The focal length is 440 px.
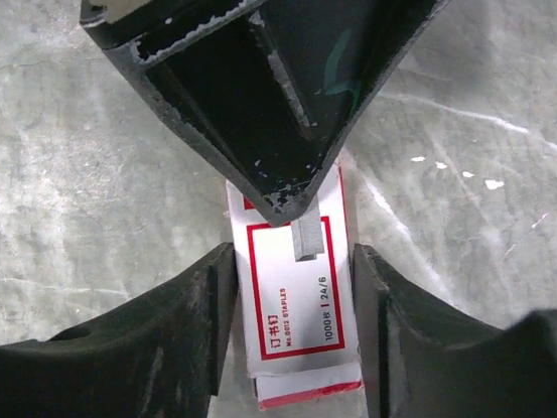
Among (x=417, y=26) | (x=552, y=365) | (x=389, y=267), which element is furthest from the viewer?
(x=389, y=267)

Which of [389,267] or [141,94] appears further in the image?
[389,267]

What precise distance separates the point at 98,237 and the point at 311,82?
102 mm

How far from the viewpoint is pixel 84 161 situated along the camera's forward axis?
156mm

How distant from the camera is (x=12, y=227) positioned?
0.156 meters

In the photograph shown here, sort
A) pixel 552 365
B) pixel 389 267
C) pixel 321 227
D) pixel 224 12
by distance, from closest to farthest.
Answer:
pixel 552 365 < pixel 224 12 < pixel 389 267 < pixel 321 227

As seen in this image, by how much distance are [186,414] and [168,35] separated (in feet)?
0.252

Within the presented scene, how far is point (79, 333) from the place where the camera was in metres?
0.078

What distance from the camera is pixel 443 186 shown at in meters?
0.157

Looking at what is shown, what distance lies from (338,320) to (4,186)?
0.122m

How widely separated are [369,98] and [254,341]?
3.27 inches

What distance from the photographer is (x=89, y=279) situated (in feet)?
0.512

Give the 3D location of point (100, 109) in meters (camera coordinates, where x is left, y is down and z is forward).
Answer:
(0.062, -0.035, 0.156)

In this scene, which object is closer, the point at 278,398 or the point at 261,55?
the point at 261,55

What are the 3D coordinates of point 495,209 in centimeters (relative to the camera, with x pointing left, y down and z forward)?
(-8.1, 0.0, 15.7)

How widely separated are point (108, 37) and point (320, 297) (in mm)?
100

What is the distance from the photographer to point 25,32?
15.6 centimetres

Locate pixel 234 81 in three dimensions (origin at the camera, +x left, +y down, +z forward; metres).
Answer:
(0.008, -0.024, 0.083)

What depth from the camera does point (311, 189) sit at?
0.127 meters

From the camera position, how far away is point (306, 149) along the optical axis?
11.0 centimetres

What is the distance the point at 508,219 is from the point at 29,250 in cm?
17.1

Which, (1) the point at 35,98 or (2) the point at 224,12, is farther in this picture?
(1) the point at 35,98

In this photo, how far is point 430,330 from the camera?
71mm
